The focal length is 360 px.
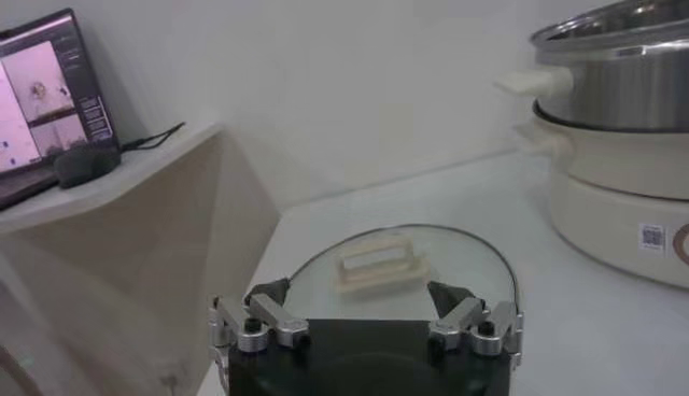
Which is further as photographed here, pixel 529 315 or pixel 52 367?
pixel 52 367

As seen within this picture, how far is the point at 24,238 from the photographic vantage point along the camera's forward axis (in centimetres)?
85.0

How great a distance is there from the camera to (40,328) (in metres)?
0.978

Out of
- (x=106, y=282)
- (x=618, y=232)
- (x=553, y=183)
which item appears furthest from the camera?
(x=106, y=282)

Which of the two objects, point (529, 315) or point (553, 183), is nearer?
point (529, 315)

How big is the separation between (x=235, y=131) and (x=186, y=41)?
0.177m

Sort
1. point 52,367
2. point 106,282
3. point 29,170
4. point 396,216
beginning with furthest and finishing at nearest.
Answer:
1. point 52,367
2. point 106,282
3. point 29,170
4. point 396,216

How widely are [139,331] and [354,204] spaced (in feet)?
2.392

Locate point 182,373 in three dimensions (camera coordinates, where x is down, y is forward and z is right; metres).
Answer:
(0.494, 0.996, -0.465)

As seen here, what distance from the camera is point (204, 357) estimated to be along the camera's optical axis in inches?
37.72

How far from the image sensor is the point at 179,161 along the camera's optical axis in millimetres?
723

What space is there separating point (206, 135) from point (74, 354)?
861 millimetres

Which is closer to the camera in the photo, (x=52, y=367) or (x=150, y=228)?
(x=150, y=228)

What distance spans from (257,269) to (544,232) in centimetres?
40.1

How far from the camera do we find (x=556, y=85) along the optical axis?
303 millimetres

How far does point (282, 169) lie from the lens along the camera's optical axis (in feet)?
2.332

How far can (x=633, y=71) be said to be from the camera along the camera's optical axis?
0.250 meters

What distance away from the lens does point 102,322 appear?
0.942m

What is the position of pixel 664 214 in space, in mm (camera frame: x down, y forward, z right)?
(12, 278, 253)

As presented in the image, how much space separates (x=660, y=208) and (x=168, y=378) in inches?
46.13

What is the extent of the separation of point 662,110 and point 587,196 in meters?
0.104

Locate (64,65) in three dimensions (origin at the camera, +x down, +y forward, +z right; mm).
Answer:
(-247, 644, -519)

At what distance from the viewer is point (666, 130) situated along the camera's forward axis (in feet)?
0.815
